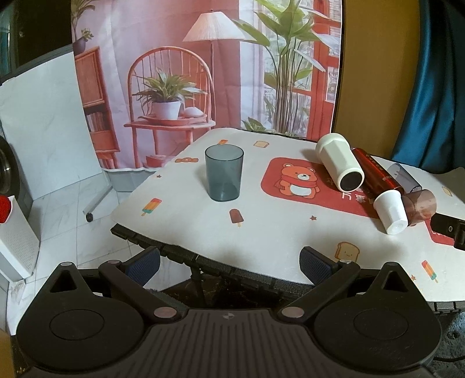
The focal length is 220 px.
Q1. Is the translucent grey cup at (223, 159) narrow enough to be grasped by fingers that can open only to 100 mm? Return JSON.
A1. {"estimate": true}

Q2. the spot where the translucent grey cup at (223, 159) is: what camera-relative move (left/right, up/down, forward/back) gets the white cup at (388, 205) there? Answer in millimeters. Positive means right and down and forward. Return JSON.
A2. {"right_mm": -302, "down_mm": -81, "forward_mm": 53}

